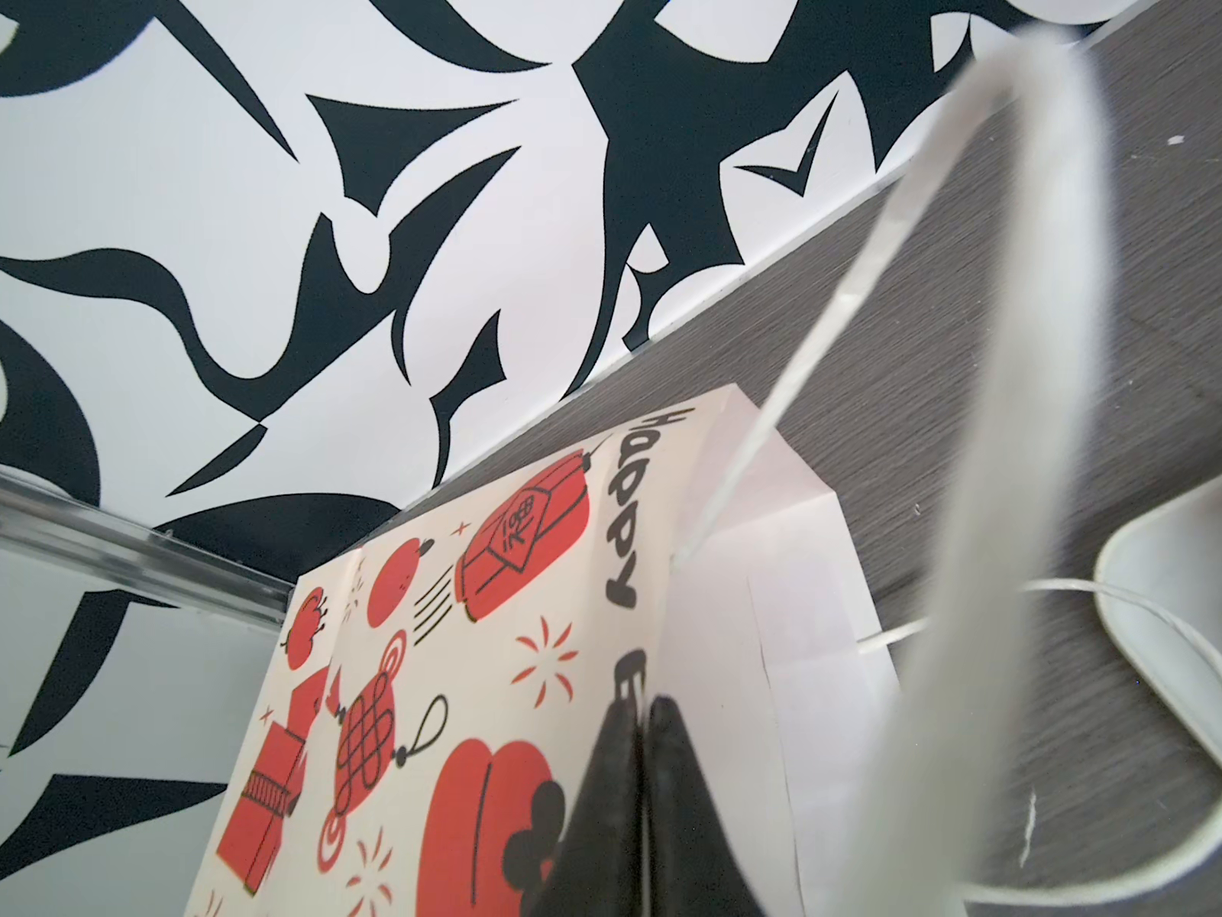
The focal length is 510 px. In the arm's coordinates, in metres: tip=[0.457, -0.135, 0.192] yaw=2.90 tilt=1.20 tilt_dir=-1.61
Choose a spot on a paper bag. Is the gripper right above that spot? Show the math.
Paper bag: pixel (463, 644)
Where the gripper would land: (822, 818)
Gap right in the image ≈ -0.056 m
Gap up in the image ≈ 0.028 m
Image right, in the arm's axes = (cos(yaw), sin(yaw)) = (cos(2.90), sin(2.90)) = (-0.971, 0.239)
Image up, in the arm's axes = (-sin(yaw), cos(yaw)) = (-0.239, -0.971)
Move = gap right × image right + gap up × image up = -0.056 × (-0.971, 0.239) + 0.028 × (-0.239, -0.971) = (0.048, -0.041) m
Goal = tip + move = (0.457, -0.135) + (0.048, -0.041) = (0.505, -0.176) m
Length of the move = √(0.048² + (-0.041)²) = 0.063 m
Lined up (within 0.02 m)? 0.063 ≥ 0.02, so no
